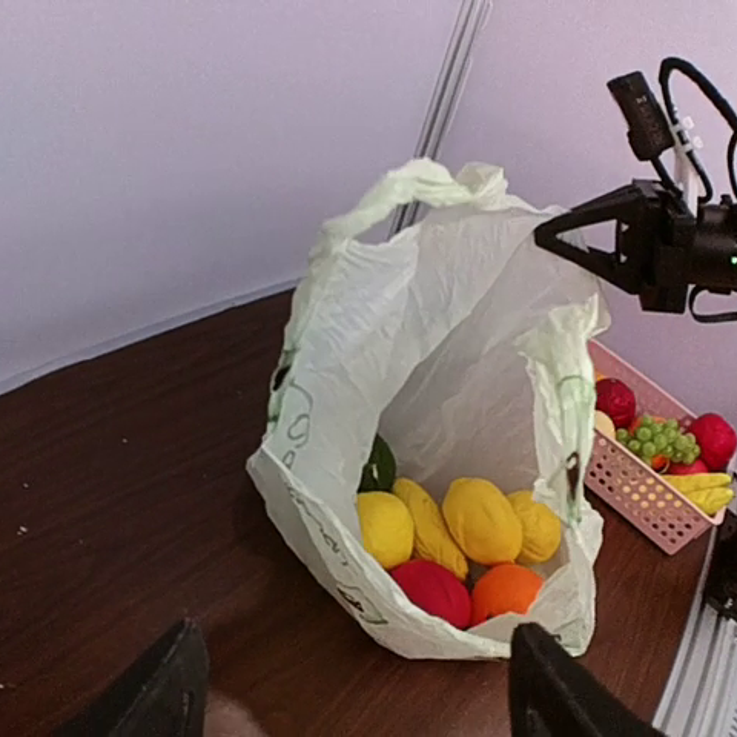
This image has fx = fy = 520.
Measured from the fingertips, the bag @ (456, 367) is 34.3 cm away.
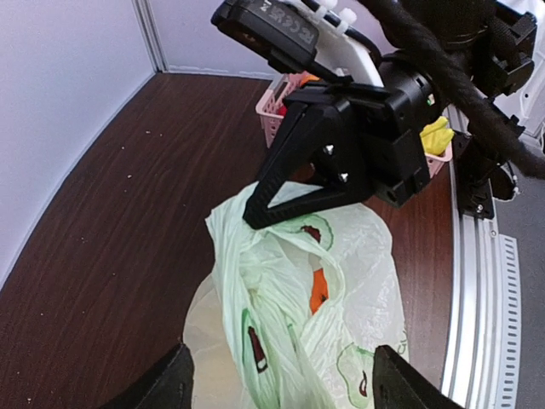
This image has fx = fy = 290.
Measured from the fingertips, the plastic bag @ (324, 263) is 8.6 cm away.
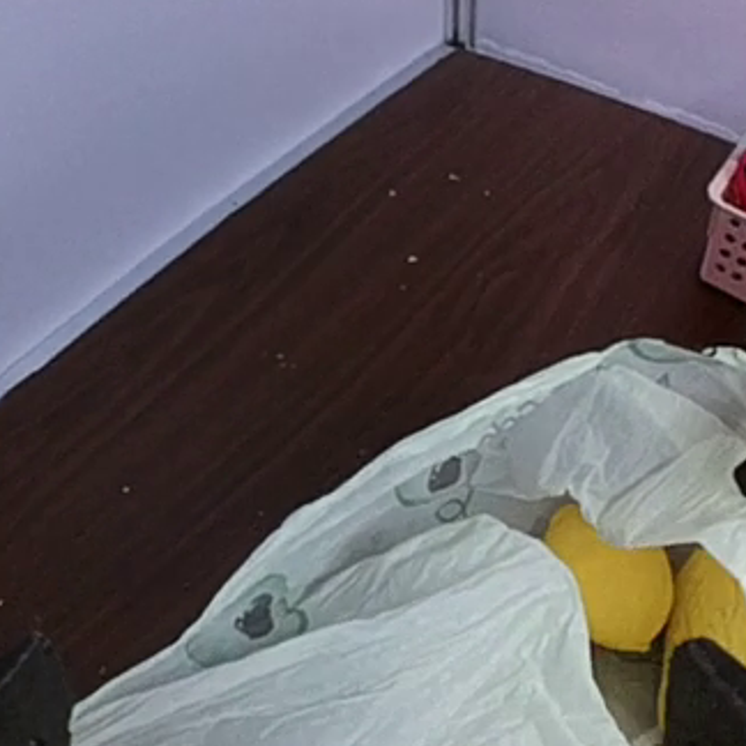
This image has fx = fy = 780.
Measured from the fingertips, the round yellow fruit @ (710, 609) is 27.9 cm away.
